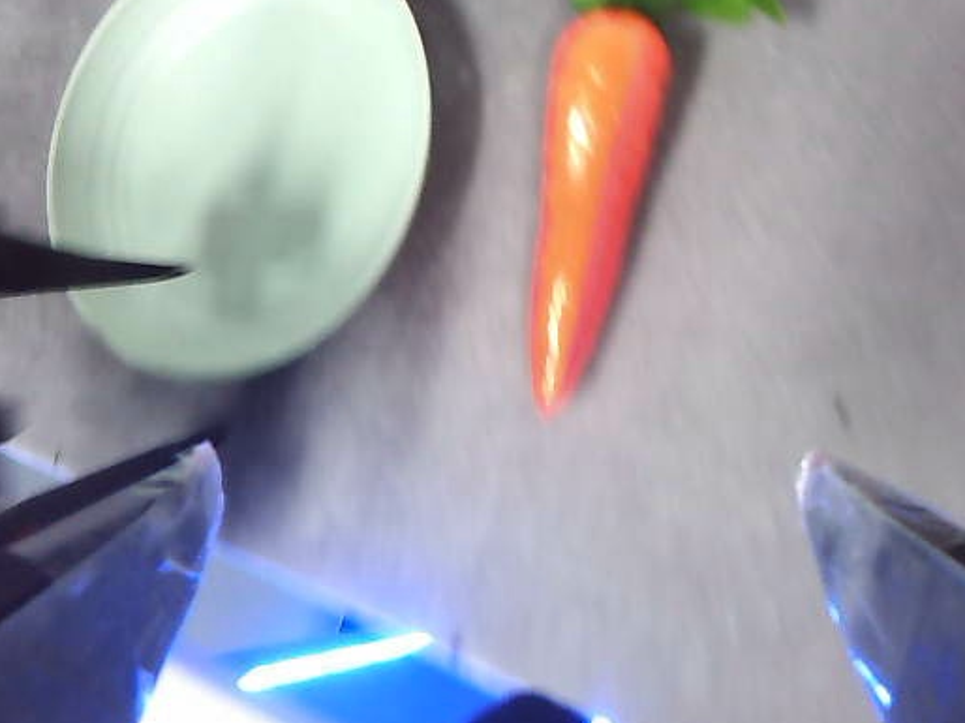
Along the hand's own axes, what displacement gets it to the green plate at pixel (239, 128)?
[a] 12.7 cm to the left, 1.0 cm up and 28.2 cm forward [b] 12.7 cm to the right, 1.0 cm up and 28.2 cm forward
[a] 12.7 cm to the left, 1.0 cm up and 28.2 cm forward
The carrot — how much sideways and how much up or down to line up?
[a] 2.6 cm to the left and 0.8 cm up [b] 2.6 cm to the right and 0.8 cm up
[b] 2.6 cm to the right and 0.8 cm up
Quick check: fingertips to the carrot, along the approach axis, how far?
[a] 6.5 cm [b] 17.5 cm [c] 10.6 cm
[b] 17.5 cm
